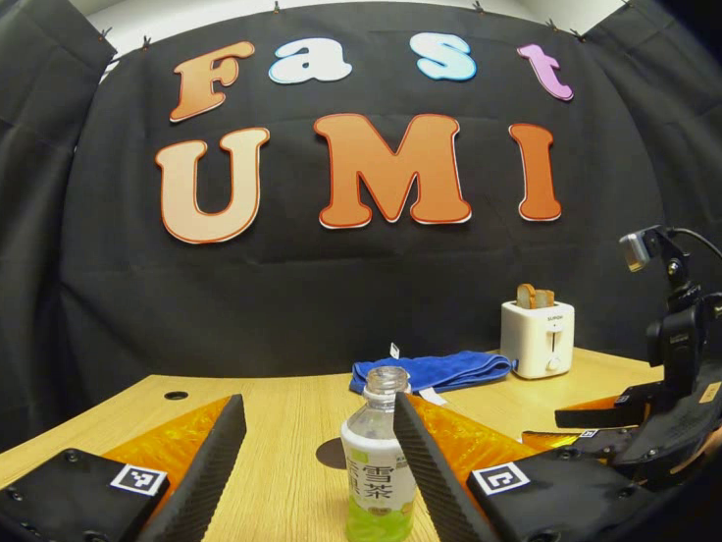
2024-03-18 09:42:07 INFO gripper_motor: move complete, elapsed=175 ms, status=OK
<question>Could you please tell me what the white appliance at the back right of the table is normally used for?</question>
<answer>It is a toaster, normally used for browning slices of bread.</answer>
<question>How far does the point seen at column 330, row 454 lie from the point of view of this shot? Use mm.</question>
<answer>about 381 mm</answer>
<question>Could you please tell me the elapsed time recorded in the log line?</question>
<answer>175 ms</answer>
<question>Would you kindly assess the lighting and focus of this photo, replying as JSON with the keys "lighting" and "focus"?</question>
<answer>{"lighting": "bright enough to see the scene clearly", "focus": "mostly clear, with slight softness"}</answer>
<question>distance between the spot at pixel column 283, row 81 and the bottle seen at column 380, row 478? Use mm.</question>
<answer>about 983 mm</answer>
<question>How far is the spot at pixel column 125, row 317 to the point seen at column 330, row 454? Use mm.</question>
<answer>about 659 mm</answer>
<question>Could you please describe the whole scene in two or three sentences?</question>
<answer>A wooden table stands in front of a black cloth backdrop decorated with large letters reading "Fast UMI". On the table are a clear bottle with a white and green label, a blue towel and a white toaster holding bread. Black gripper fingers with orange parts reach in from the bottom, and another black robotic device is at the right.</answer>
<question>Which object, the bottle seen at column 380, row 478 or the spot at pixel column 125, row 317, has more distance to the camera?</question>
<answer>the spot at pixel column 125, row 317</answer>
